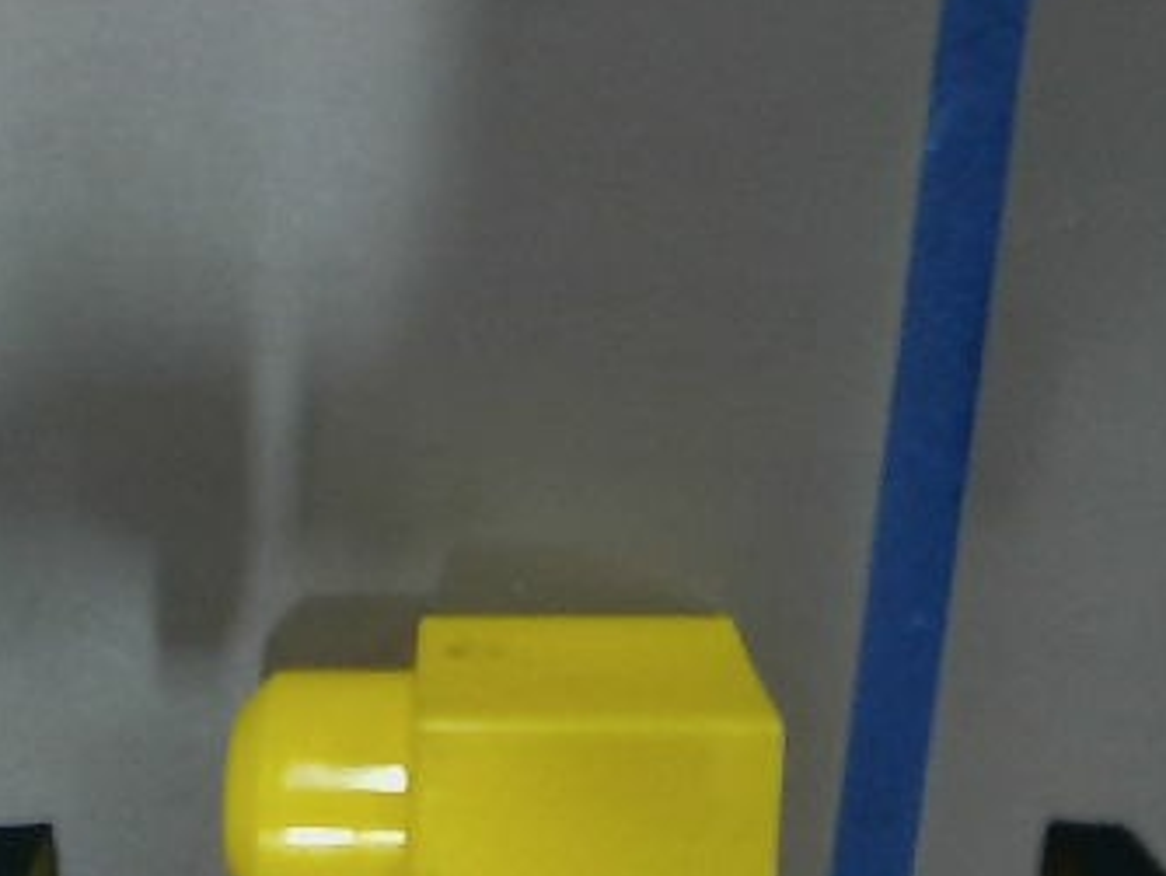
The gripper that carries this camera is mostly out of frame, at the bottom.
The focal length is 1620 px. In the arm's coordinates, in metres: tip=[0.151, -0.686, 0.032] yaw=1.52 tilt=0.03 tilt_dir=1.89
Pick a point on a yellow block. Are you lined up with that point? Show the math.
Yellow block: pixel (553, 800)
Where the gripper would land: (556, 826)
Gap right in the image ≈ 0.000 m
Gap up in the image ≈ 0.002 m
Image right, in the arm's axes = (cos(yaw), sin(yaw)) = (cos(1.52), sin(1.52)) = (0.051, 0.999)
Image up, in the arm's axes = (-sin(yaw), cos(yaw)) = (-0.999, 0.051)
Move = gap right * image right + gap up * image up = 0.000 * (0.051, 0.999) + 0.002 * (-0.999, 0.051) = (-0.002, 0.000) m
New position = tip + move = (0.151, -0.686) + (-0.002, 0.000) = (0.149, -0.686) m
Length of the move = sqrt((-0.002)^2 + 0.000^2) = 0.002 m
Lined up (within 0.02 m)? 0.002 < 0.02, so yes
